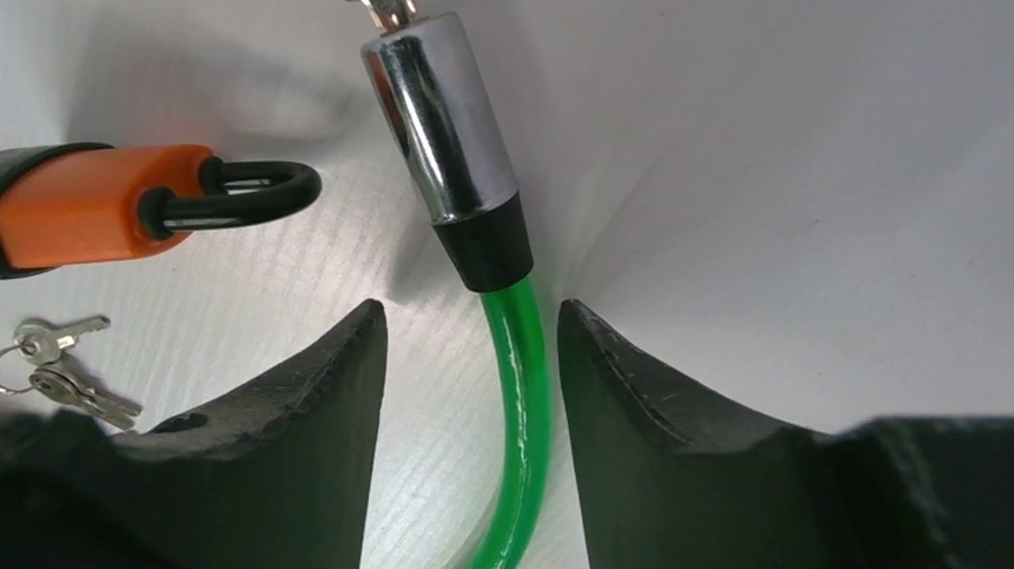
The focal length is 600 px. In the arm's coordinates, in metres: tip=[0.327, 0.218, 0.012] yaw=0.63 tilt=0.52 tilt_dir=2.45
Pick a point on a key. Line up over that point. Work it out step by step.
Key: at (71, 392)
Spot straight below the gripper: (473, 298)
Gap right in the image ≈ -0.123 m
Gap up in the image ≈ -0.038 m
Image right, in the arm's axes = (cos(yaw), sin(yaw)) = (cos(0.63), sin(0.63)) = (0.808, 0.589)
Image up, in the arm's axes = (-sin(yaw), cos(yaw)) = (-0.589, 0.808)
Move = gap right · image right + gap up · image up = -0.123 · (0.808, 0.589) + (-0.038) · (-0.589, 0.808) = (-0.077, -0.103) m
New position = tip + move = (0.327, 0.218) + (-0.077, -0.103) = (0.250, 0.115) m
Length of the move = √((-0.077)² + (-0.103)²) = 0.129 m
Lined up before the move (within 0.02 m)? 0.129 ≥ 0.02, so no
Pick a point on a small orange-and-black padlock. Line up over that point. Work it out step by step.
Small orange-and-black padlock: at (39, 209)
Spot straight below the gripper: (473, 298)
Gap right in the image ≈ -0.076 m
Gap up in the image ≈ 0.037 m
Image right, in the arm's axes = (cos(yaw), sin(yaw)) = (cos(0.63), sin(0.63)) = (0.808, 0.589)
Image up, in the arm's axes = (-sin(yaw), cos(yaw)) = (-0.589, 0.808)
Move = gap right · image right + gap up · image up = -0.076 · (0.808, 0.589) + 0.037 · (-0.589, 0.808) = (-0.083, -0.015) m
New position = tip + move = (0.327, 0.218) + (-0.083, -0.015) = (0.244, 0.203) m
Length of the move = √((-0.083)² + (-0.015)²) = 0.084 m
Lined up before the move (within 0.02 m)? 0.084 ≥ 0.02, so no
